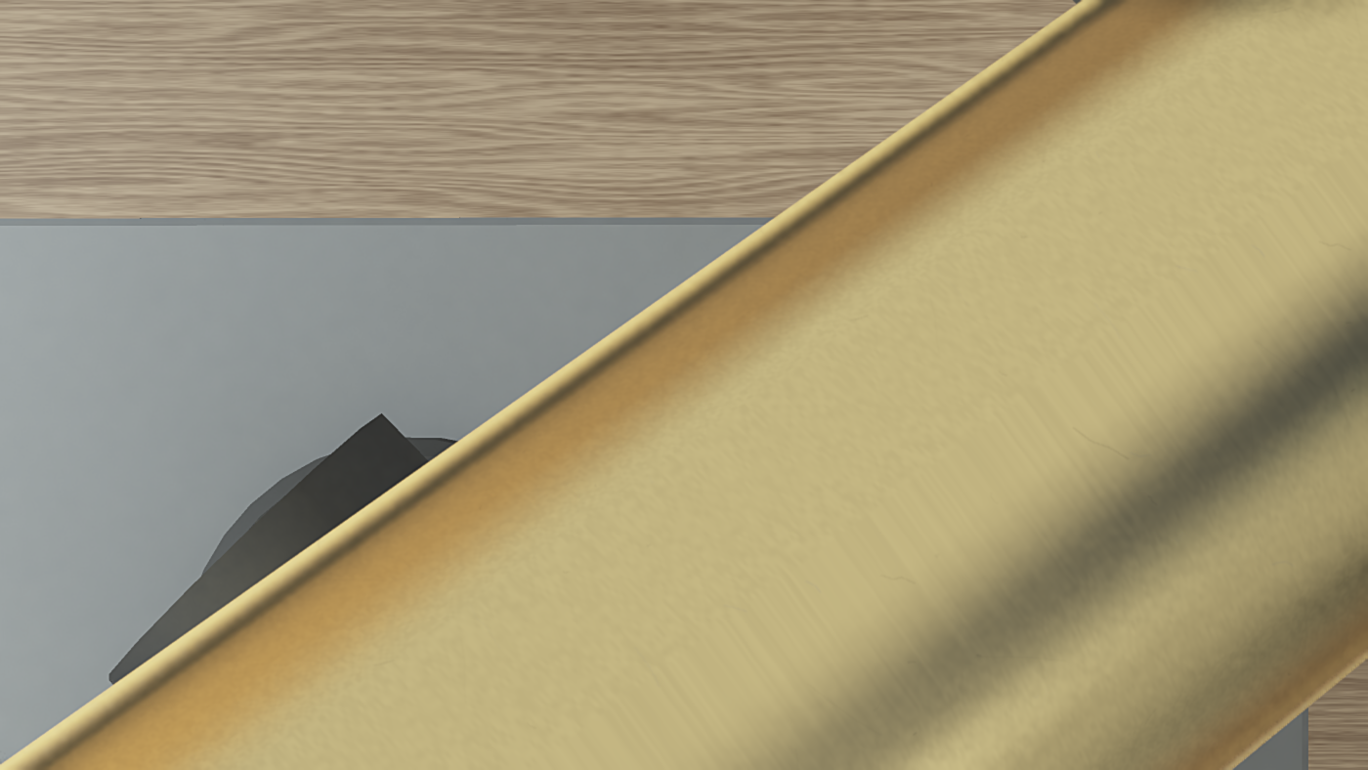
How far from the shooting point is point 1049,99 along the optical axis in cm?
34.0

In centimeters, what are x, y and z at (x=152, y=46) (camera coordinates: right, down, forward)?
(-25.0, -16.0, 174.9)

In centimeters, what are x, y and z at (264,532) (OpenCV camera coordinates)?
(-9.2, 3.2, 81.0)

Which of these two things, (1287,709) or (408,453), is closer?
(1287,709)

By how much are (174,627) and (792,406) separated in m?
0.514

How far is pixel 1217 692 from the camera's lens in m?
0.327

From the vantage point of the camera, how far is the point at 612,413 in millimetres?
322

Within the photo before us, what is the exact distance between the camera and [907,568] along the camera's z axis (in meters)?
0.311

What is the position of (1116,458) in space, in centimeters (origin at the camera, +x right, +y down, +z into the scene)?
(3.7, 0.6, 31.8)

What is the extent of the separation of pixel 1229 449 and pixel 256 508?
2.033 feet

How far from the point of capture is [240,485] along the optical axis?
0.954m

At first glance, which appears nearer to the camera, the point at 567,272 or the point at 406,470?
the point at 406,470

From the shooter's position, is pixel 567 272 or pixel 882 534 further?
pixel 567 272

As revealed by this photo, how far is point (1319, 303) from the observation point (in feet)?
1.072

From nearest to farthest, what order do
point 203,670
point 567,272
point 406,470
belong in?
point 203,670
point 406,470
point 567,272

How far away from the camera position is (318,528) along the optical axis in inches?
32.03

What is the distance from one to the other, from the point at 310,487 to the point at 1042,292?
0.507 metres

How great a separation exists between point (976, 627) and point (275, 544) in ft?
1.677

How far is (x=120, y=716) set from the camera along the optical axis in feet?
1.016

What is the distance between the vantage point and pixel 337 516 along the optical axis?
0.816 metres

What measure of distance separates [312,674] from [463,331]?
650 millimetres

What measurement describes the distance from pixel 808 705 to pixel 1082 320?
43mm

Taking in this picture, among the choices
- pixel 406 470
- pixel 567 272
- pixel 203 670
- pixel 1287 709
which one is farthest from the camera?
pixel 567 272
